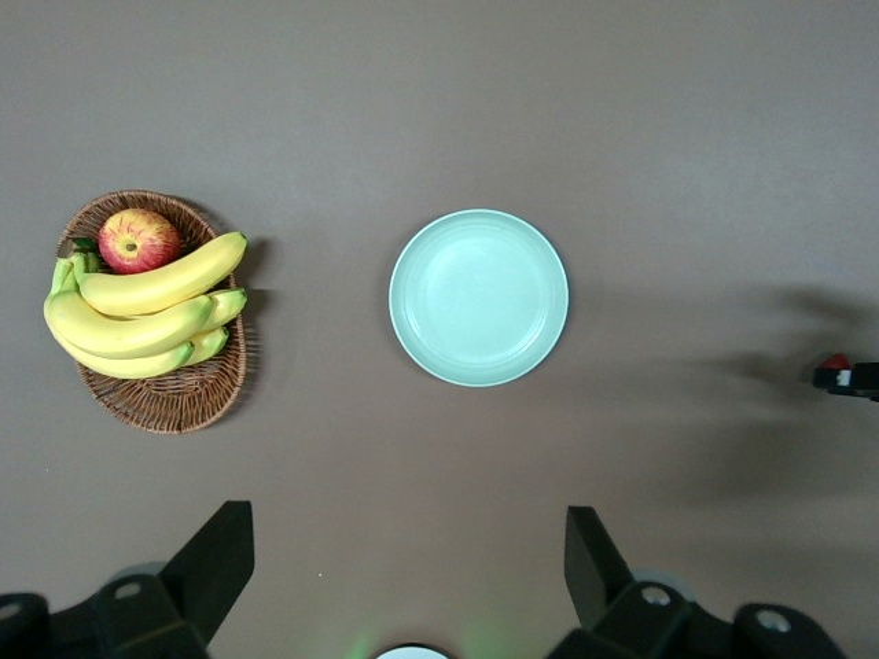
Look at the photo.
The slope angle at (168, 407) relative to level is 28°.
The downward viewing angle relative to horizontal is 80°.
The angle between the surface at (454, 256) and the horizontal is 1°.
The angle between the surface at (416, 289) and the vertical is 69°.
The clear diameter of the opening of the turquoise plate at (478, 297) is 0.186 m.
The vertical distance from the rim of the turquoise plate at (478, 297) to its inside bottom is 0.018 m.
